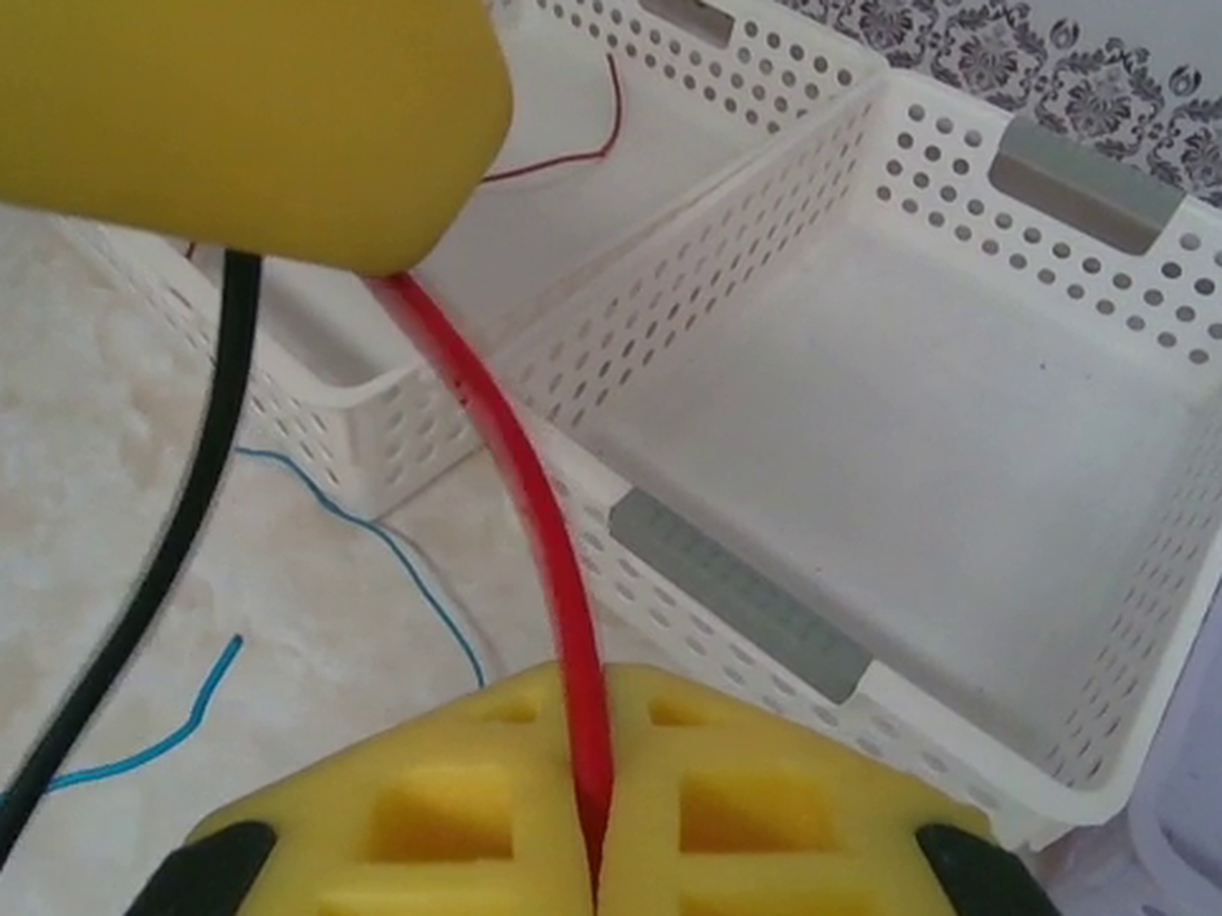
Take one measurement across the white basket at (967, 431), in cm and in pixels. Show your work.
True size ~ 21.1 cm
Edge pixels: (589, 284), (1217, 577)
Size in the image = sqrt((1217 - 589)**2 + (577 - 284)**2) = 693 px
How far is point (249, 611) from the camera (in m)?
0.34
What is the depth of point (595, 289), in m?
0.34
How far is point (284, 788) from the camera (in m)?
0.07
